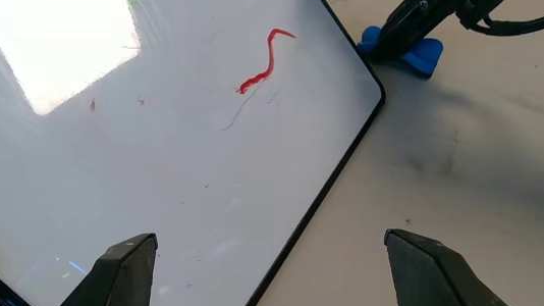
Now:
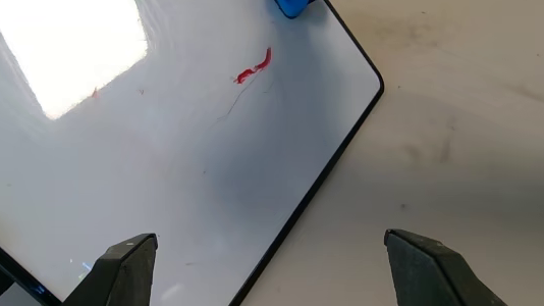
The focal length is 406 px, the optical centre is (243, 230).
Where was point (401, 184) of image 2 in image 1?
[405, 197]
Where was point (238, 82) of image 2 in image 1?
[241, 92]
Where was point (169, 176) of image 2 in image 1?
[169, 190]
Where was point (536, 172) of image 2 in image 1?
[540, 187]
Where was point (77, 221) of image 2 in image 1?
[73, 238]
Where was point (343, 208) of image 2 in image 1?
[347, 222]
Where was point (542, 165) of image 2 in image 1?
out of view
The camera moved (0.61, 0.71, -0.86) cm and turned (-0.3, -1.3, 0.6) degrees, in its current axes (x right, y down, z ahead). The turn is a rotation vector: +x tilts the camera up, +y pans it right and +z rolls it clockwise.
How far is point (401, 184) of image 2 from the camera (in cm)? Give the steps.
Same point in image 1: (405, 197)
Lens distortion: small
Without the rotation = (405, 197) rotated by (0.3, 1.3, -0.6) degrees = (415, 193)
Shift in x = 415 - 401 = 14 px
Pixels from centre = 415 - 243 = 172 px
Depth = (focal length * move right - pixels from centre * move ahead) / shift = (406 * 0.61 - 172 * (-0.86)) / 14 = (247.66 - (-147.92)) / 14 = 395.58 / 14 = 28.3 cm
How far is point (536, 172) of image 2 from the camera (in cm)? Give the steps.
Same point in image 1: (540, 187)
Lens distortion: small
Without the rotation = (540, 187) rotated by (0.3, 1.3, -0.6) degrees = (554, 181)
Shift in x = 554 - 536 = 18 px
Pixels from centre = 554 - 243 = 311 px
Depth = (focal length * move right - pixels from centre * move ahead) / shift = (406 * 0.61 - 311 * (-0.86)) / 18 = (247.66 - (-267.46)) / 18 = 515.12 / 18 = 28.6 cm
